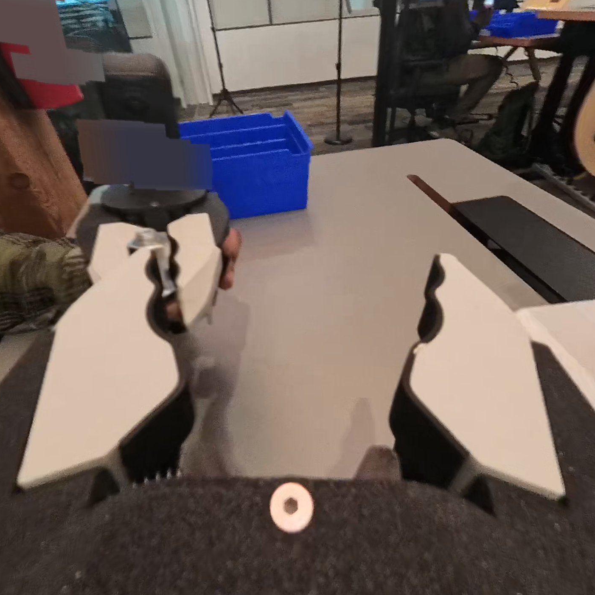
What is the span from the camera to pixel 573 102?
1897 mm

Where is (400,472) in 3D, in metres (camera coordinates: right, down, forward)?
(0.072, 0.119, 0.249)

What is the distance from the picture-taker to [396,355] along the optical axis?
32.9 centimetres

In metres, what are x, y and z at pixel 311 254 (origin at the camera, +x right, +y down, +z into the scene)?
(0.019, -0.060, 0.451)

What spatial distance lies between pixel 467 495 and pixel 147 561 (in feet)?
0.173

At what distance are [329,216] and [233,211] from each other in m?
0.150

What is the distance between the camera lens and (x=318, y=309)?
0.378m

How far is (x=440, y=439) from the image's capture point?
66 mm

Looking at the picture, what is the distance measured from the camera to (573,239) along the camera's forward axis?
44.4cm

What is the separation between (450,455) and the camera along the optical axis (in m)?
0.065

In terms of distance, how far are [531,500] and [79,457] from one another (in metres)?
0.074

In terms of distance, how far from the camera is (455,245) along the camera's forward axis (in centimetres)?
44.8

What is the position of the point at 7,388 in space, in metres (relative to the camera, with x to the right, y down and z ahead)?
(-0.059, 0.018, 0.071)

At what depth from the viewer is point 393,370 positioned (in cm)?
31.7

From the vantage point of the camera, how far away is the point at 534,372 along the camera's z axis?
78 millimetres

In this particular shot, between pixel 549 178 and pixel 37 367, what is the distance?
2684mm

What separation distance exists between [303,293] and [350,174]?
34.0 centimetres

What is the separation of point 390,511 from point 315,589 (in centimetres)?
1.4
